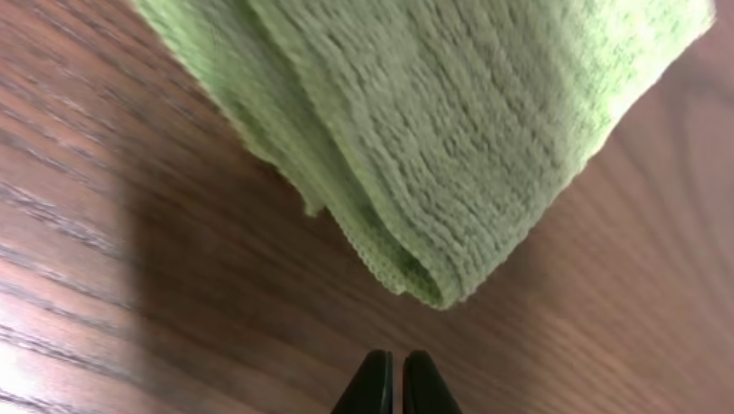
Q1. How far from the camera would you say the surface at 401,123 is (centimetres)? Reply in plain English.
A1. The surface at 401,123 has a depth from the camera of 9cm.

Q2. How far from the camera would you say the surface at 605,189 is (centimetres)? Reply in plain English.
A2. The surface at 605,189 has a depth from the camera of 18cm.

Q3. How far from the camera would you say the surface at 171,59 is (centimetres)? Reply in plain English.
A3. The surface at 171,59 has a depth from the camera of 11cm.

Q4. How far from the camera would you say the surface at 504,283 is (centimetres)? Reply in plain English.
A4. The surface at 504,283 has a depth from the camera of 16cm.

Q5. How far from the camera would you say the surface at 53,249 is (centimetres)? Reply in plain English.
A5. The surface at 53,249 has a depth from the camera of 10cm.

